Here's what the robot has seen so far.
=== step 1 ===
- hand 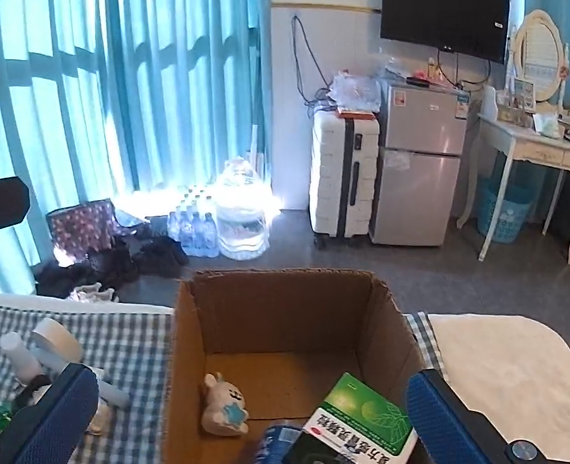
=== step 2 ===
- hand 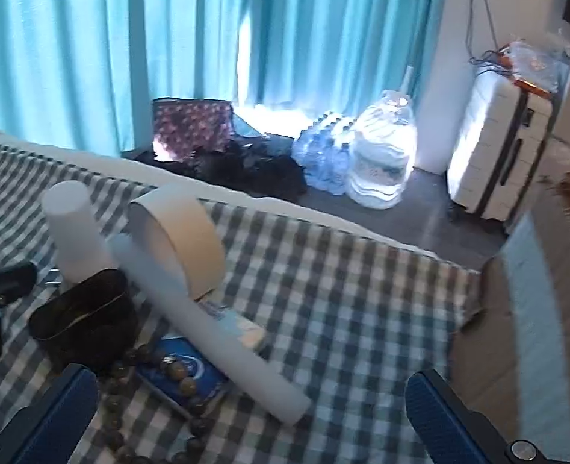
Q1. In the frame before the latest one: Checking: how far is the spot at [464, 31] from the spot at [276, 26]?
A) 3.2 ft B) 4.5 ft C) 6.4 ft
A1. A

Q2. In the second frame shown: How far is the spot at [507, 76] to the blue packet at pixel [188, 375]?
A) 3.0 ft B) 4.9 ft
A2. B

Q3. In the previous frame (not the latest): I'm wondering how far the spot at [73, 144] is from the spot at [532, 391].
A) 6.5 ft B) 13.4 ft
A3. A

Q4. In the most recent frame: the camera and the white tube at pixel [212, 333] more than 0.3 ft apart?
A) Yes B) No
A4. A

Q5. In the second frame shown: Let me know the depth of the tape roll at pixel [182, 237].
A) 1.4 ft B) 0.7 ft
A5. B

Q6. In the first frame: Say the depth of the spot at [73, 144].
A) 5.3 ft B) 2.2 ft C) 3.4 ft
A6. A

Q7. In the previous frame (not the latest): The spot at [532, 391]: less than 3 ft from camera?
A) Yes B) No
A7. A

